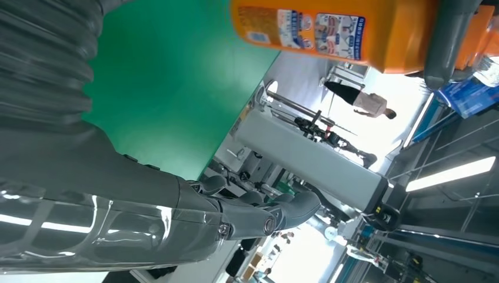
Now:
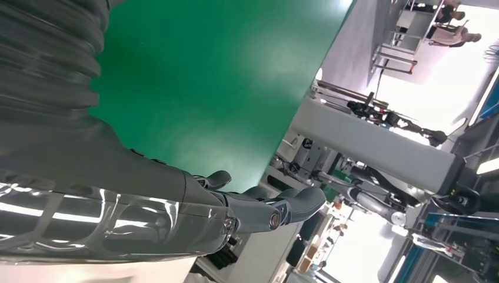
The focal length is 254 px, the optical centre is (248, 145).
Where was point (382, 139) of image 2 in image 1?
[322, 157]
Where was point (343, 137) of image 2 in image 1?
[286, 153]
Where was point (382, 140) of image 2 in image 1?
[322, 158]
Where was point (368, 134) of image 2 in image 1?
[310, 151]
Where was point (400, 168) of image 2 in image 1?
[334, 187]
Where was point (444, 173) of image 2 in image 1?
[371, 193]
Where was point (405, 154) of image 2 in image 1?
[339, 173]
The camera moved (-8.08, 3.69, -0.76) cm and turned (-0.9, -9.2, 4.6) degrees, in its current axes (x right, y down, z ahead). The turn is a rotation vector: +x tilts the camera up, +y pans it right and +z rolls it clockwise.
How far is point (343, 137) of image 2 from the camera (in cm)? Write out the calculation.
In image 1: (286, 153)
Lens distortion: small
With the camera's turn undone = (286, 153) rotated by (0.9, 9.2, -4.6) degrees = (329, 144)
Parallax in x = 329 - 343 = -14 px
Pixels from centre = 329 - 248 = 81 px
Depth = (focal length × move right - pixels from centre × move ahead) / parallax = (254 × (-8.08) - 81 × (-0.76)) / (-14) = (-2052.32 - (-61.56)) / (-14) = -1990.76 / (-14) = 142.2 cm
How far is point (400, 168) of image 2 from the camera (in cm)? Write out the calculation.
In image 1: (334, 187)
Lens distortion: small
With the camera's turn undone = (334, 187) rotated by (0.9, 9.2, -4.6) degrees = (385, 177)
Parallax in x = 385 - 400 = -15 px
Pixels from centre = 385 - 248 = 137 px
Depth = (focal length × move right - pixels from centre × move ahead) / parallax = (254 × (-8.08) - 137 × (-0.76)) / (-15) = (-2052.32 - (-104.12)) / (-15) = -1948.2 / (-15) = 129.9 cm
